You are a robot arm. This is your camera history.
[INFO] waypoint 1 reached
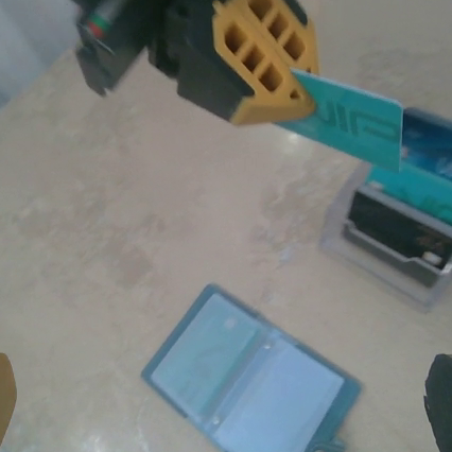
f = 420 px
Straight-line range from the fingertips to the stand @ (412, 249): 28 centimeters.
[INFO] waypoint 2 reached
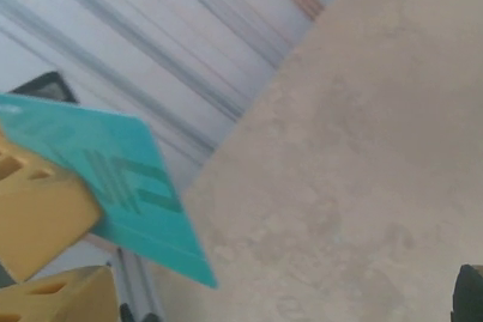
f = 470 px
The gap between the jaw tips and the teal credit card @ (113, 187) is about 6 centimeters.
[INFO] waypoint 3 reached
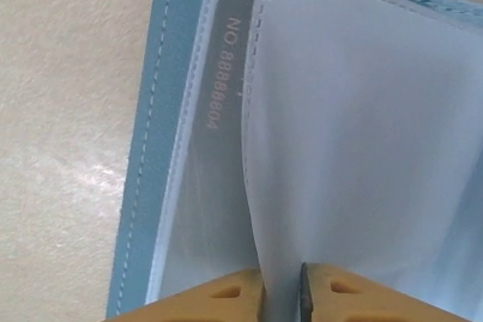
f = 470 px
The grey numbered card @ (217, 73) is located 5 centimeters from the end effector's fingertips.
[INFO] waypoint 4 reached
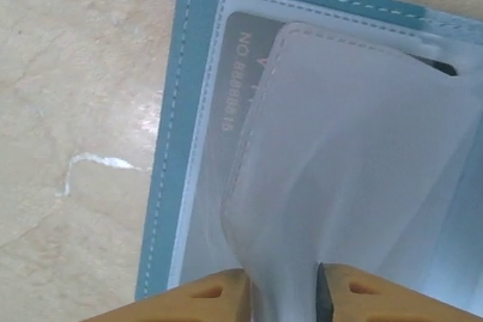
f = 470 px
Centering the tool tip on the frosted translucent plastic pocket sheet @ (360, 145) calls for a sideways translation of 2 centimeters to the right.
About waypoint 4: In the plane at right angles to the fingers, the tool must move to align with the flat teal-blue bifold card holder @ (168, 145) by 3 centimeters to the left and 1 centimeter up.
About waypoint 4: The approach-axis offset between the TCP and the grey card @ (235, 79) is 4 centimeters.
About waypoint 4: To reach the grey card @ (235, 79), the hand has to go left.
